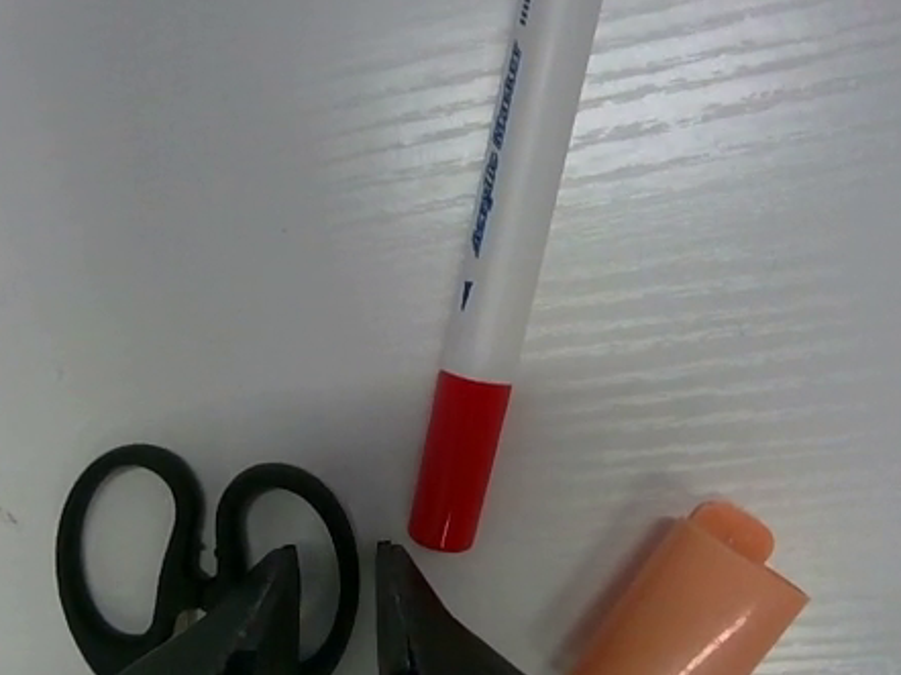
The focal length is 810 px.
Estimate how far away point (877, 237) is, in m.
0.130
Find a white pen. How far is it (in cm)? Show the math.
Pixel: (553, 31)
Endpoints: (468, 245), (541, 262)
Size in the image = √((541 - 468)² + (262 - 245)²) = 75 px
Real size ≈ 1.3 cm
Depth = focal length × real size / size in the image = 810 × 1.3 / 75 = 14.0 cm
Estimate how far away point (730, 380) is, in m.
0.137
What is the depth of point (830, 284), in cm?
13.3
